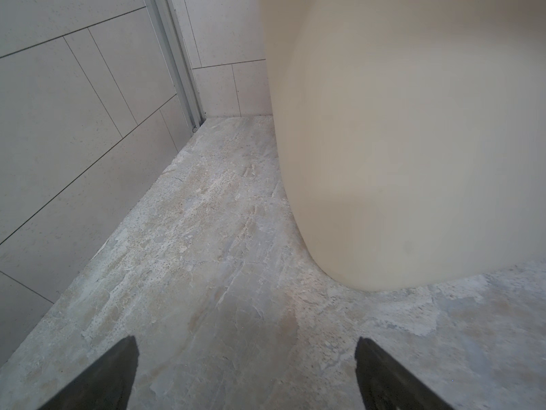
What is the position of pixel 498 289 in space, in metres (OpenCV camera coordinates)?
(0.155, 0.056, 0.177)

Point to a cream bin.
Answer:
(425, 142)

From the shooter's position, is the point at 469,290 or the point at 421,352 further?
the point at 469,290

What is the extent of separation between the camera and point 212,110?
478 millimetres

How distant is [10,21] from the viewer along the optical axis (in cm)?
20.0

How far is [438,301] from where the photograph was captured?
174mm

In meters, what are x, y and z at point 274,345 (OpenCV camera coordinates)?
(0.001, 0.094, 0.160)

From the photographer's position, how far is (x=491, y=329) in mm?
160

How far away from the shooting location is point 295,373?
148 millimetres

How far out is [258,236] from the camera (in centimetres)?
23.0

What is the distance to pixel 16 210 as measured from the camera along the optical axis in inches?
8.03

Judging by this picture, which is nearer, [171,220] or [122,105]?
[171,220]

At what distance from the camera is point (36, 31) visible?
0.724 feet

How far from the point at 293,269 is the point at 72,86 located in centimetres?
32.4

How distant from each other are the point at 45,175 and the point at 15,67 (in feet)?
0.327

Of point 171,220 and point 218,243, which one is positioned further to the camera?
point 171,220

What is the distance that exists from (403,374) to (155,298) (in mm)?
193

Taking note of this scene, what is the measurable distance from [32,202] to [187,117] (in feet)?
0.992
